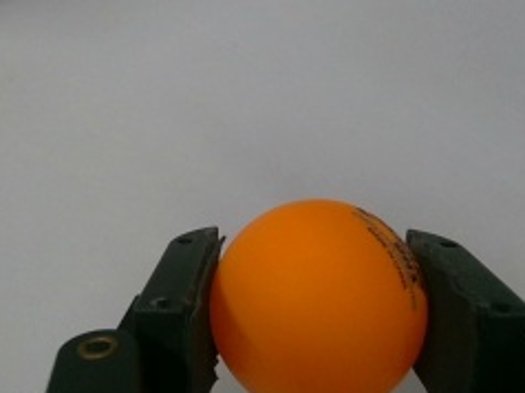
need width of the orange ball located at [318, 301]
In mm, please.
36 mm
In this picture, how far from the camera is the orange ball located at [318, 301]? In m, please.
0.07 m
